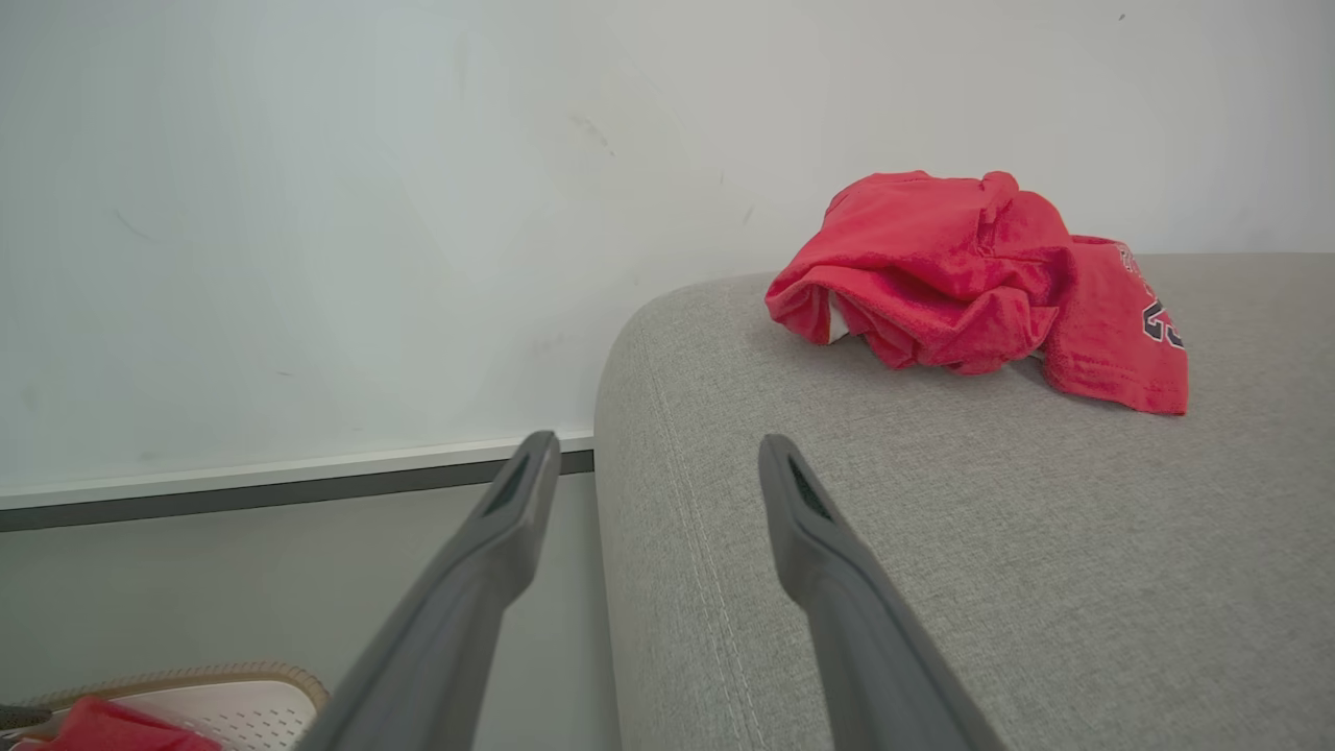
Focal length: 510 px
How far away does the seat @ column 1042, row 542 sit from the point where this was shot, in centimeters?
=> It's 20 centimeters away.
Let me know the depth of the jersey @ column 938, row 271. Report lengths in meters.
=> Looks like 0.25 meters.
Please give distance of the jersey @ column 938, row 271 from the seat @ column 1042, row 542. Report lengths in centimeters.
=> Looks like 13 centimeters.
